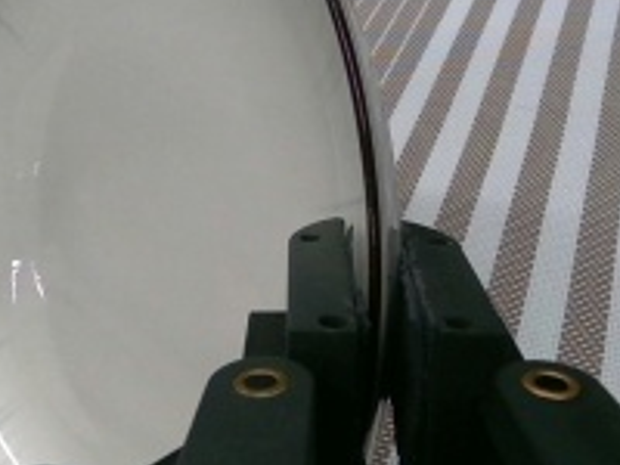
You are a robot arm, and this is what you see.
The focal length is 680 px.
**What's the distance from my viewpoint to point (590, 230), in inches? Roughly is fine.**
8 in

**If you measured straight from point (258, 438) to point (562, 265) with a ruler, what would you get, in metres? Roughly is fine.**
0.16 m

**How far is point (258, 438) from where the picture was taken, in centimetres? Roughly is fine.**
6 cm

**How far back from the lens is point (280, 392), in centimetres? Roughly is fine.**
7 cm

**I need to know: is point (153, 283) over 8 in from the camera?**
no

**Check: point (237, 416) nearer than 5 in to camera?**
yes

